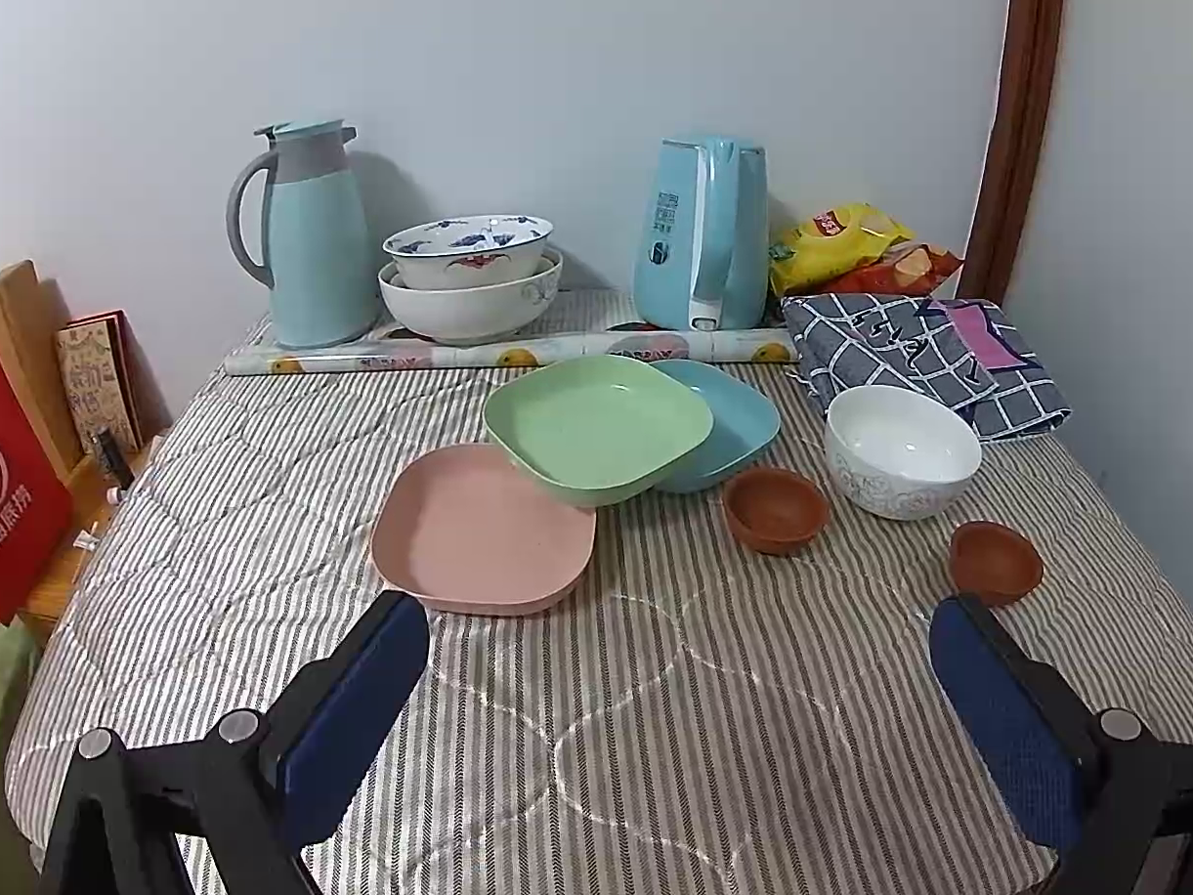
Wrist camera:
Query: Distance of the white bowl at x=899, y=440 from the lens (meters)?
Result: approx. 0.466 m
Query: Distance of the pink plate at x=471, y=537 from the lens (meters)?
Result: approx. 0.380 m
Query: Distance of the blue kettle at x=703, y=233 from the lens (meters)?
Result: approx. 0.512 m
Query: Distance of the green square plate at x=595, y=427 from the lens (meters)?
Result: approx. 0.439 m
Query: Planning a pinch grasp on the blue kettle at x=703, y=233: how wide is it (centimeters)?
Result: approx. 12.8 cm
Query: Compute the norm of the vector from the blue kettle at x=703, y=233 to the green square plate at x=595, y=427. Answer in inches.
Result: approx. 8.0 in
